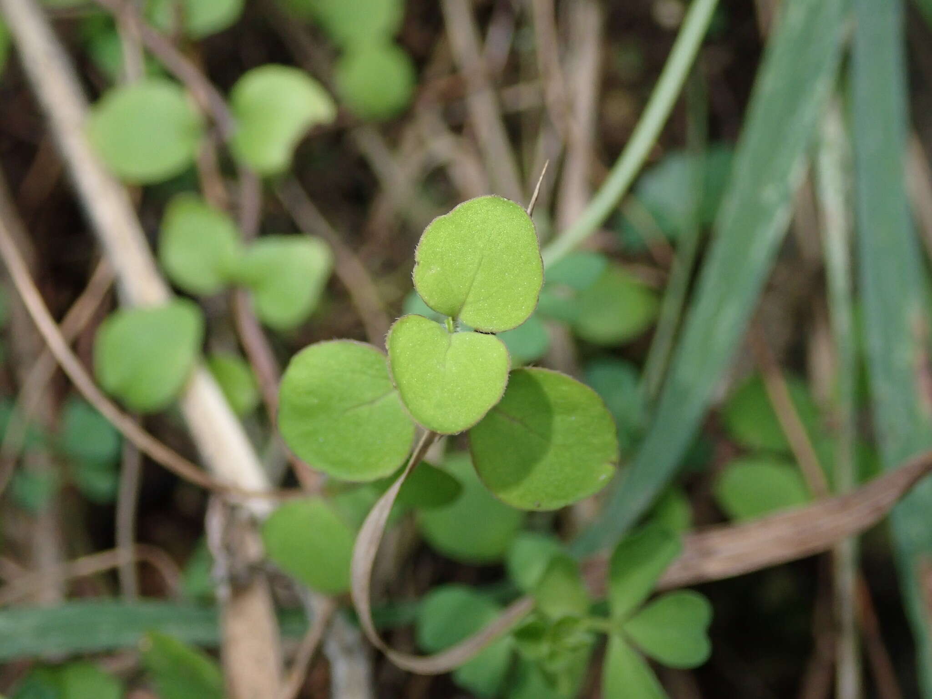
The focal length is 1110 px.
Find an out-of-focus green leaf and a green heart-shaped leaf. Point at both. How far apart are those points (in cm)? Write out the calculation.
Out-of-focus green leaf: pixel (145, 130), depth ~ 12.5 cm
Green heart-shaped leaf: pixel (544, 441), depth ~ 8.8 cm
Offset in the image plane ~ 5.3 cm
Depth offset = 12.5 - 8.8 = 3.7 cm
Straight-line distance = sqrt(offset in the image plane**2 + depth offset**2) = sqrt(5.3**2 + 3.7**2) = 6.5 cm
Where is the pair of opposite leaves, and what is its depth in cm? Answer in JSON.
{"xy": [455, 376], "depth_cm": 8.1}
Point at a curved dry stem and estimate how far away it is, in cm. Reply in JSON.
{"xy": [365, 581], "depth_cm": 9.2}
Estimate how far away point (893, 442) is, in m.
0.112
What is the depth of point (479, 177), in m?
0.142
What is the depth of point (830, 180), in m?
0.124
